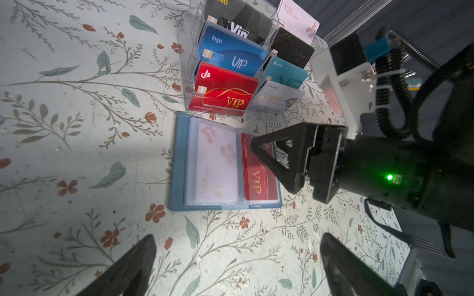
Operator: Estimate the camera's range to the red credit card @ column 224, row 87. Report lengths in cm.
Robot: around 21.2 centimeters
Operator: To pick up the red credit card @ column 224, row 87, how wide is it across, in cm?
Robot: around 4.6 centimeters
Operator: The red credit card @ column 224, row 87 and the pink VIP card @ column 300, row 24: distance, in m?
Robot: around 0.151 meters
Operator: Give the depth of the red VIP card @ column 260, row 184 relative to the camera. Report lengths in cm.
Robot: around 22.4 centimeters
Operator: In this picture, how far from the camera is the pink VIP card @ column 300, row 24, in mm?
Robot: around 245 millimeters
